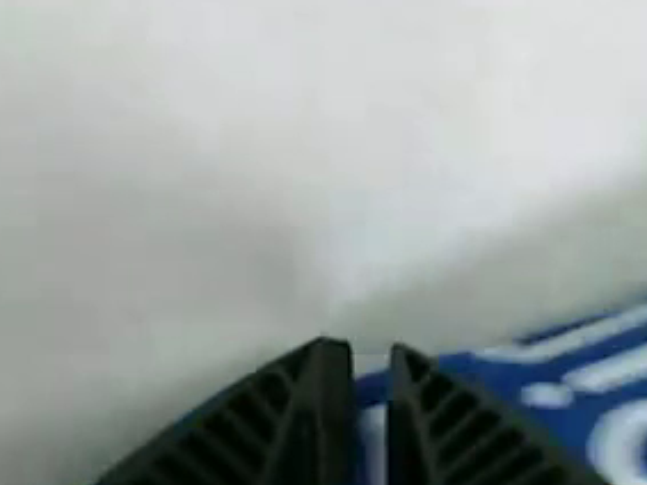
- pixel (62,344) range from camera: 142 millimetres
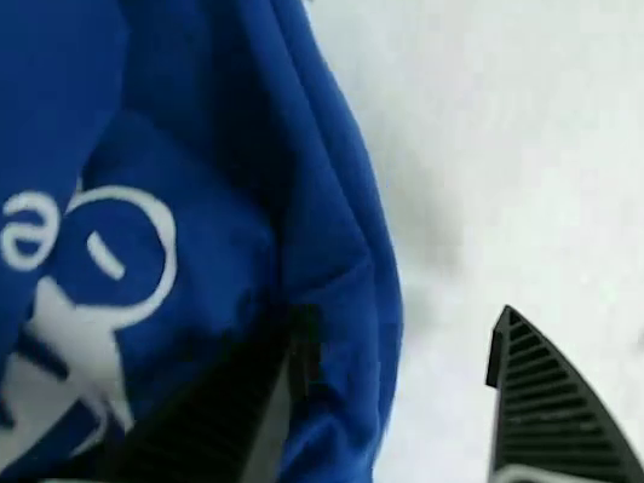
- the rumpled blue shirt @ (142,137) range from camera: 118 millimetres
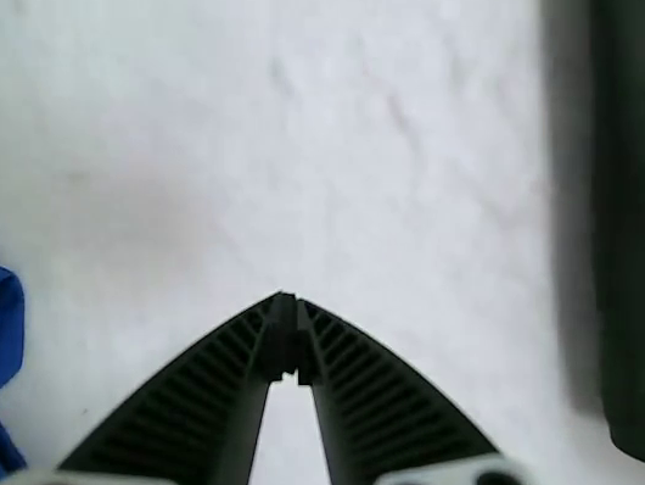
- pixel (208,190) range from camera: 180 millimetres
